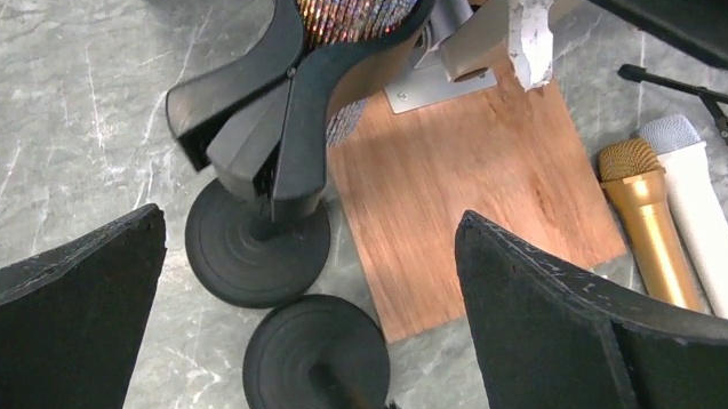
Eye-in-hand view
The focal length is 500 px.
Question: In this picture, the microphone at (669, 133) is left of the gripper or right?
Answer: right

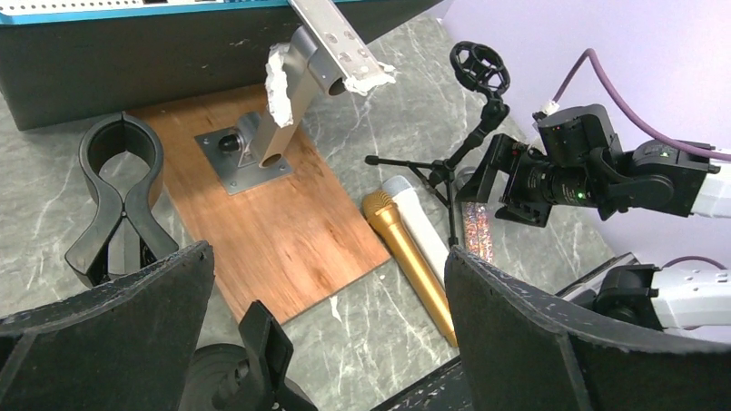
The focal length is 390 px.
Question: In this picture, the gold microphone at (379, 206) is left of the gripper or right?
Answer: right

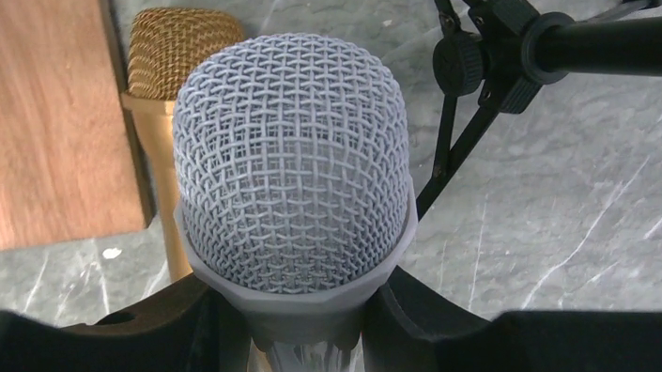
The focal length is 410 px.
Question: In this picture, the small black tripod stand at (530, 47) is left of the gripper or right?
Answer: right

